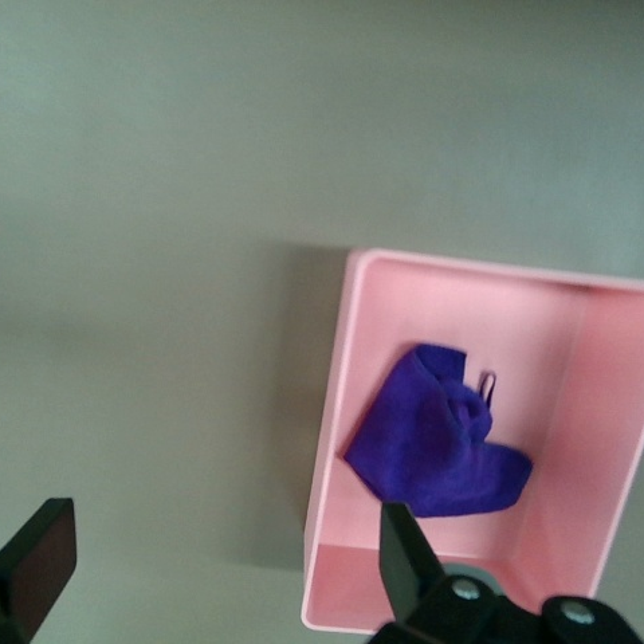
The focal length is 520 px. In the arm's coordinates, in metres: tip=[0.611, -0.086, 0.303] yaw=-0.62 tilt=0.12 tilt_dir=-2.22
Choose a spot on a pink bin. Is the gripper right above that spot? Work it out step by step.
Pink bin: at (578, 348)
Where the gripper would land: (252, 309)
Gap right in the image ≈ 0.298 m
Gap up in the image ≈ -0.040 m
Image right, in the arm's axes = (cos(yaw), sin(yaw)) = (cos(-0.62), sin(-0.62)) = (0.814, -0.581)
Image up, in the arm's axes = (-sin(yaw), cos(yaw)) = (0.581, 0.814)
Move = gap right · image right + gap up · image up = 0.298 · (0.814, -0.581) + (-0.040) · (0.581, 0.814) = (0.219, -0.206) m
Target = tip + move = (0.611, -0.086) + (0.219, -0.206) = (0.830, -0.292) m
Distance to move = √(0.219² + (-0.206)²) = 0.301 m
Lined up (within 0.02 m)? 0.301 ≥ 0.02, so no
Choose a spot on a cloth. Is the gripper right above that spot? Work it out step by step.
Cloth: at (420, 452)
Where the gripper would land: (252, 309)
Gap right in the image ≈ 0.151 m
Gap up in the image ≈ -0.131 m
Image right, in the arm's axes = (cos(yaw), sin(yaw)) = (cos(-0.62), sin(-0.62)) = (0.814, -0.581)
Image up, in the arm's axes = (-sin(yaw), cos(yaw)) = (0.581, 0.814)
Move = gap right · image right + gap up · image up = 0.151 · (0.814, -0.581) + (-0.131) · (0.581, 0.814) = (0.047, -0.194) m
Target = tip + move = (0.611, -0.086) + (0.047, -0.194) = (0.658, -0.280) m
Distance to move = √(0.047² + (-0.194)²) = 0.200 m
Lined up (within 0.02 m)? 0.200 ≥ 0.02, so no
